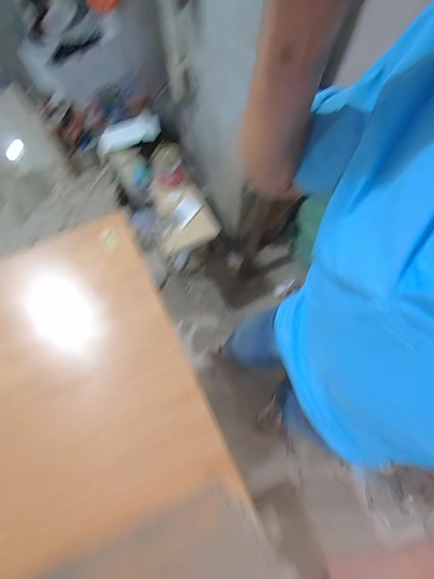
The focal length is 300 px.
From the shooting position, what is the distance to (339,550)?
1.040 metres

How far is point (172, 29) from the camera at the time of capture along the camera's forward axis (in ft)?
3.932

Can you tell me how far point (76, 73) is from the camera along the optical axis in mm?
1099

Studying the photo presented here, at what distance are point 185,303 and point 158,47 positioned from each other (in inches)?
42.06

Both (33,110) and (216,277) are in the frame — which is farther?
(33,110)

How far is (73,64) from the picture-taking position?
104.0 centimetres

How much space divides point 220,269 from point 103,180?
84.7 centimetres

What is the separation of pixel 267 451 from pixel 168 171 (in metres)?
1.186

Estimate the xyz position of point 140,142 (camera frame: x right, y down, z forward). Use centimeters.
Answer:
(-30.0, -56.8, 116.7)

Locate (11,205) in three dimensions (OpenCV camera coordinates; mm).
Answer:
(-1096, -440, 1561)

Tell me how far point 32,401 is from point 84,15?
4.935 feet

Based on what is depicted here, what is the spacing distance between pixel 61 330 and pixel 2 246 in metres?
1.461

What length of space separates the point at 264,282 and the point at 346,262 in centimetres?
121.1

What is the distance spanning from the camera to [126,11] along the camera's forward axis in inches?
39.94

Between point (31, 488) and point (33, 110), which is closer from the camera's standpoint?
point (31, 488)

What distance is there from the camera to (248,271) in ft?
5.122

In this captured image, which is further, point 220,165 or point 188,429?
point 220,165

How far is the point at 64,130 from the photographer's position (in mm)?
1767

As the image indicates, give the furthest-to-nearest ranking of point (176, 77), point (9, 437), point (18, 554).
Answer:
point (176, 77) > point (9, 437) > point (18, 554)

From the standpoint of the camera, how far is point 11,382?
0.548 meters

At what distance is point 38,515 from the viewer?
1.507ft

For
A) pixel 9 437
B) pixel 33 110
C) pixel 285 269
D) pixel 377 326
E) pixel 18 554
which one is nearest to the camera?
pixel 377 326

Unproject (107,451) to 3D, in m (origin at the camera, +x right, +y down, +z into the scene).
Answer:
(-0.194, 0.289, 0.506)
